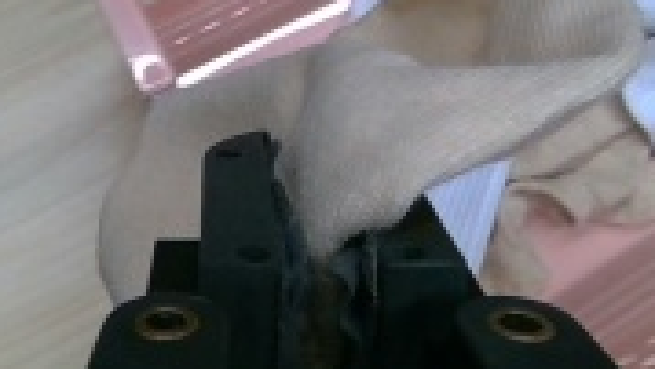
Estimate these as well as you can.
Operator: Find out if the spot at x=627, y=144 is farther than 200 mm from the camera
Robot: yes
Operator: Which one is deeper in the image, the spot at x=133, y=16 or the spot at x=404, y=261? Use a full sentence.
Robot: Of the pair the spot at x=404, y=261 and the spot at x=133, y=16, the one farther out is the spot at x=133, y=16.
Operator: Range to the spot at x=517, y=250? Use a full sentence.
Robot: In this image, the depth of the spot at x=517, y=250 is roughly 292 mm.
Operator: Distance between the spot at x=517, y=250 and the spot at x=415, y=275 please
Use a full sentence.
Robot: In the real scene, the spot at x=517, y=250 and the spot at x=415, y=275 are separated by 215 mm, point to point.
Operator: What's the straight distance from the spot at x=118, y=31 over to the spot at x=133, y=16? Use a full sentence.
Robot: The Euclidean distance from the spot at x=118, y=31 to the spot at x=133, y=16 measures 6 mm.
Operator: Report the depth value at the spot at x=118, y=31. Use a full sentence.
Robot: Relative to the camera, the spot at x=118, y=31 sits at a depth of 216 mm.
